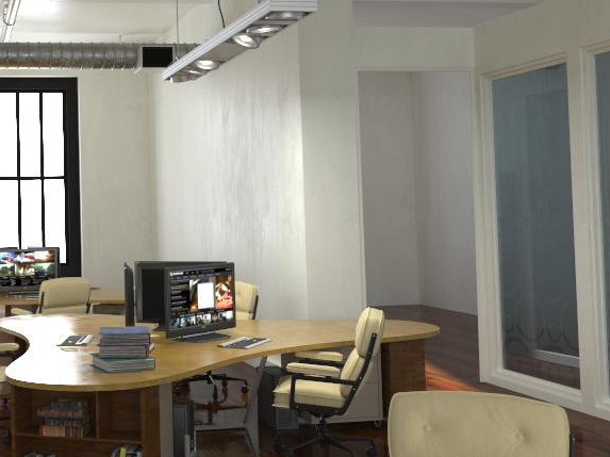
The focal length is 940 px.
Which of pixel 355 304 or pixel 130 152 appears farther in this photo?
pixel 130 152

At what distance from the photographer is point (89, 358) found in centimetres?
616

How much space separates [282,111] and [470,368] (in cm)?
338

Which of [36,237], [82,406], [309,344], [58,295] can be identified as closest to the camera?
[82,406]

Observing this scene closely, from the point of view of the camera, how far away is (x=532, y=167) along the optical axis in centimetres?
896

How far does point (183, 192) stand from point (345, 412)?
7.45 meters

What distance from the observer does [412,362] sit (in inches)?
298

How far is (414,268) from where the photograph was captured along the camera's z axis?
1712 cm

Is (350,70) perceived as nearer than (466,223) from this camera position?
Yes

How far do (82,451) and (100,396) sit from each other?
467 millimetres

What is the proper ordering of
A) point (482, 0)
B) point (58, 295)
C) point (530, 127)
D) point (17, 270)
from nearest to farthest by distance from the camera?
1. point (530, 127)
2. point (58, 295)
3. point (17, 270)
4. point (482, 0)

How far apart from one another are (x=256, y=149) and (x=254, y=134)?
0.54ft

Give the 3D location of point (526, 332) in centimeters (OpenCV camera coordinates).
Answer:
(194, 93, 917)

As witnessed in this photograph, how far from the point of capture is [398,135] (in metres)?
17.0

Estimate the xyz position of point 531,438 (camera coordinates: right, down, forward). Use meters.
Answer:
(0.76, 0.72, 3.55)

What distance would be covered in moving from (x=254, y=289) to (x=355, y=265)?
0.96 m

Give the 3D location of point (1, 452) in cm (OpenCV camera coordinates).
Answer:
(-216, 162, 659)

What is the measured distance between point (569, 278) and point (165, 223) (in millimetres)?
7299

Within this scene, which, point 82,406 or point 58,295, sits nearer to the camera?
point 82,406

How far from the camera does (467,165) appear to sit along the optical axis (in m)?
15.5

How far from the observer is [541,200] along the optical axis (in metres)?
8.87

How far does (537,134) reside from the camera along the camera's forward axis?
8.88 m

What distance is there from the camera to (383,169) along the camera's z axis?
16902 millimetres
